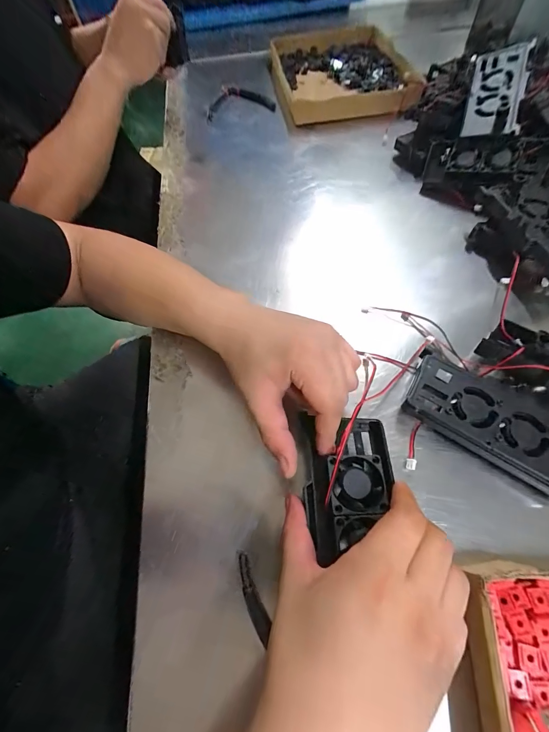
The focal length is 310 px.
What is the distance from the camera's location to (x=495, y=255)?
0.38 meters

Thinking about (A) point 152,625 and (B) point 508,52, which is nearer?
(A) point 152,625

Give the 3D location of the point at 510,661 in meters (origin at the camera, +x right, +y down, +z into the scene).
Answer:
(0.150, 0.188, 0.198)

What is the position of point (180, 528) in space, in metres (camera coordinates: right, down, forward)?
(-0.135, 0.233, 0.446)

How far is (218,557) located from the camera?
42.7 centimetres

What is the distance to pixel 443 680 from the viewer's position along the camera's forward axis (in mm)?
154

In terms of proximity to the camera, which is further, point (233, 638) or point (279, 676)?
point (233, 638)

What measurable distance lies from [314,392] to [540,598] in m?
0.20

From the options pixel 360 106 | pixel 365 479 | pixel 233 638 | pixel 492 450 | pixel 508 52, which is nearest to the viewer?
pixel 365 479

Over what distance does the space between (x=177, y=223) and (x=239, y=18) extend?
77.7 cm

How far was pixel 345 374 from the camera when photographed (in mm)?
237

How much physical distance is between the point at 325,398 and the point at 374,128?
1.861 ft

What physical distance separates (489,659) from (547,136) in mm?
529

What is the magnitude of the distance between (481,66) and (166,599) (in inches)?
32.42

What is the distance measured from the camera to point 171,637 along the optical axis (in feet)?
1.21

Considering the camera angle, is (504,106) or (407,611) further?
(504,106)

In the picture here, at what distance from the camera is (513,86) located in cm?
39.6

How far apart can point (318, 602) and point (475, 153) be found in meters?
0.53

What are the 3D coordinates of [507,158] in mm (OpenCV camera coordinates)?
(298, -266, 398)

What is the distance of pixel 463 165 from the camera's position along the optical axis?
16.50 inches

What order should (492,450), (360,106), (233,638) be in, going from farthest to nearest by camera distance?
(360,106) > (233,638) > (492,450)

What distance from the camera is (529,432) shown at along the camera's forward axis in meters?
0.25

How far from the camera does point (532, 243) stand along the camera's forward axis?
1.088ft
